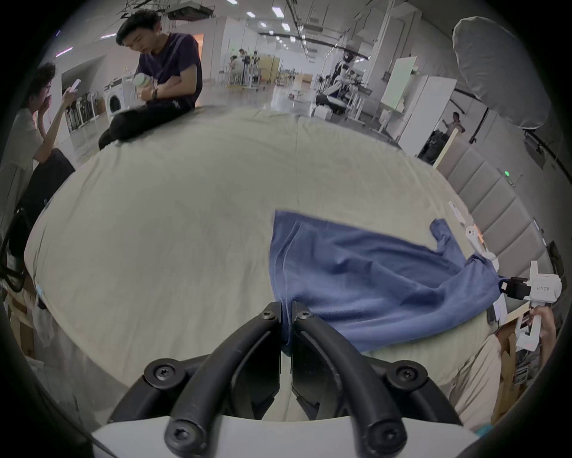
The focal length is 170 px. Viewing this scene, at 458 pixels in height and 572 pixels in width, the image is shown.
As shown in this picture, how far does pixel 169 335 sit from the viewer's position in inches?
5.97

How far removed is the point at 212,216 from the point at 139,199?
0.616 feet

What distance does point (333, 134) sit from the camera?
68.3 cm

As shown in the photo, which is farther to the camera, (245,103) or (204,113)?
(245,103)

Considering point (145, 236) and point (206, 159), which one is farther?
point (206, 159)

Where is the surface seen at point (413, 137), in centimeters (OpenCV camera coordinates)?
(227.4, -164.1, 217.0)

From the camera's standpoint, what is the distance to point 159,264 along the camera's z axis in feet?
0.670

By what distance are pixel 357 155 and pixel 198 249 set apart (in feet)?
2.052

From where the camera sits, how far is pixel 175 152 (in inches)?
15.46

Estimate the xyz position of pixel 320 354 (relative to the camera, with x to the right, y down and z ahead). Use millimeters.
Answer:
(15, 54, 60)

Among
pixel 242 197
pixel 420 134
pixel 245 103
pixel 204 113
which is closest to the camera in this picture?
pixel 242 197

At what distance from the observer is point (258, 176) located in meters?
0.373

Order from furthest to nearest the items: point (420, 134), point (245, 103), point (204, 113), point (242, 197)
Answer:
point (245, 103), point (420, 134), point (204, 113), point (242, 197)

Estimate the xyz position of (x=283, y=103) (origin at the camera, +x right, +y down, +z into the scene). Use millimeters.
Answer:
(-62, -2706, 3003)

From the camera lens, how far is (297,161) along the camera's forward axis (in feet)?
1.468

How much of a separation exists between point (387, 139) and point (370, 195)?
3.677 m

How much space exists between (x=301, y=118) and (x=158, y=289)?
0.916 m

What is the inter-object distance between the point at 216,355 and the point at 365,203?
1.391 feet

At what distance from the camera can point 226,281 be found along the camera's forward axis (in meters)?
0.215

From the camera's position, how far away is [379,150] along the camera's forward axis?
2.350ft

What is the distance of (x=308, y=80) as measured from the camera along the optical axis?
14.758 ft

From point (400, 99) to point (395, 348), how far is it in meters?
4.144

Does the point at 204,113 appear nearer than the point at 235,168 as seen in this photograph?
No
